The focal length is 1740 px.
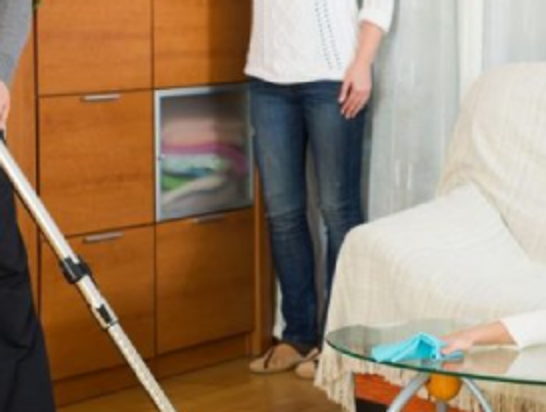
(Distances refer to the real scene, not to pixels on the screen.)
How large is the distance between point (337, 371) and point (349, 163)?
0.87 meters

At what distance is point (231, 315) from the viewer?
16.4ft

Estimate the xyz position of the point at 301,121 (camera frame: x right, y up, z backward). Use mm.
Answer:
(76, 232, -4752)

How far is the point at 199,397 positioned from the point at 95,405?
0.90ft

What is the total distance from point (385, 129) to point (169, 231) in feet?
2.19

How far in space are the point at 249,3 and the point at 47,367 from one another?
163 centimetres

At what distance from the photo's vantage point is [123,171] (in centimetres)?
460

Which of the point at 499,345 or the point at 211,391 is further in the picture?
the point at 211,391

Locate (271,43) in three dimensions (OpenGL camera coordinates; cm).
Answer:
(-1, 44, -469)

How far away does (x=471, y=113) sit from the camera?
4.41 metres

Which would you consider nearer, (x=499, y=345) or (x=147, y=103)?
(x=499, y=345)

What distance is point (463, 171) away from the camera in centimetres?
435

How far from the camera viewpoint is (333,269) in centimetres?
480

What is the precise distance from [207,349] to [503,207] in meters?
1.13

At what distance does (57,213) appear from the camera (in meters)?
4.42

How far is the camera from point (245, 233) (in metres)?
5.03

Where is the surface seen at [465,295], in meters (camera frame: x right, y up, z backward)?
(0.41, -0.19, -3.74)

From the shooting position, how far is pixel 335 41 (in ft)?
15.2

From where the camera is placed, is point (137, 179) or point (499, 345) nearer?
point (499, 345)

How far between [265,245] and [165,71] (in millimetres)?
669

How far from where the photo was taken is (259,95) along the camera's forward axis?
474 cm
